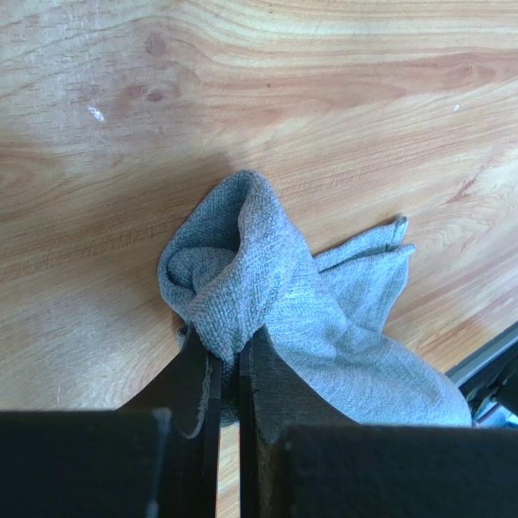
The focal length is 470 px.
1. Under 20 mm from my fingertips to the cloth at (242,278)? Reply YES or NO.
NO
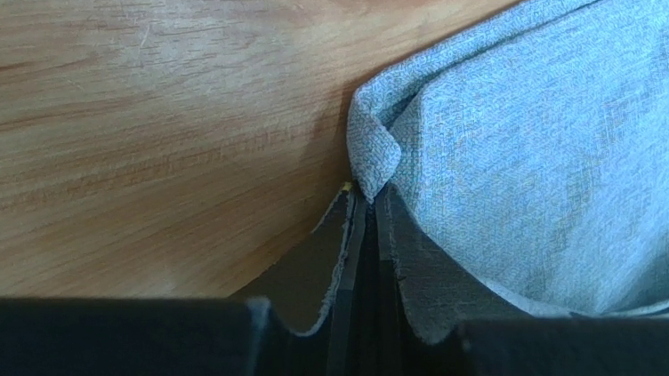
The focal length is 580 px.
2. Under 30 mm from my fingertips to the cloth at (527,130)? Reply YES or NO.
NO
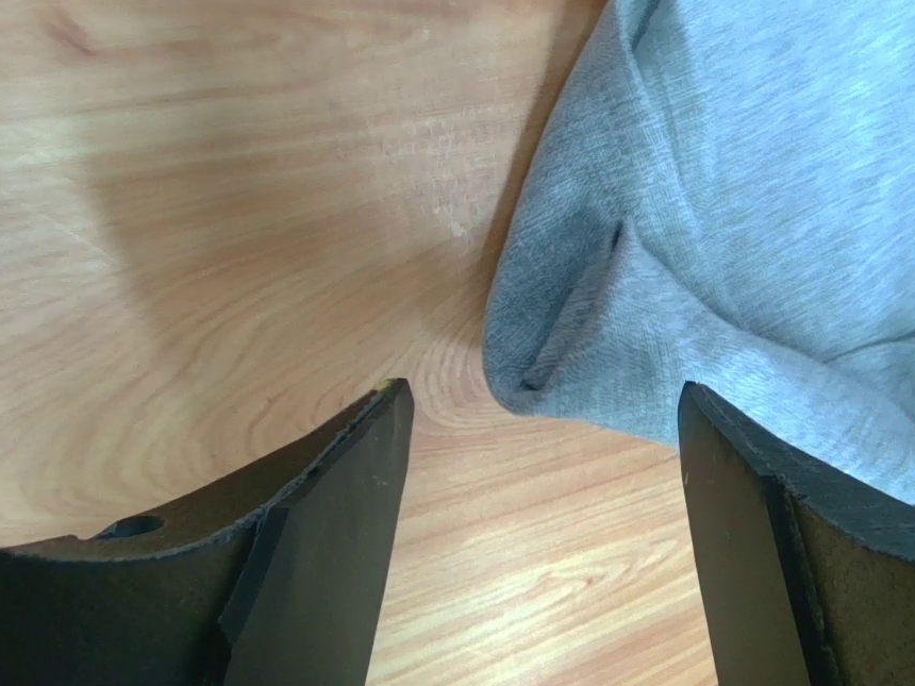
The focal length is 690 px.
3. Under 50 mm from my fingertips to the cloth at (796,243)? Reply YES or NO.
NO
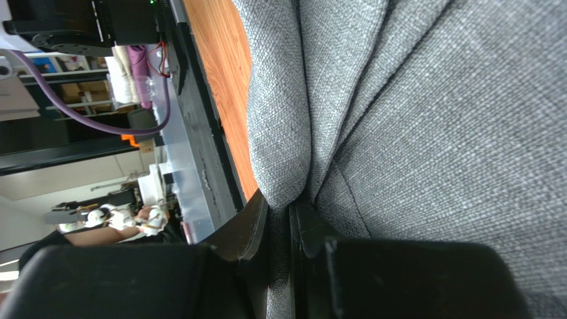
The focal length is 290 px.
4. Under 150 mm from my fingertips to the cloth at (408,94)? Reply YES or NO.
YES
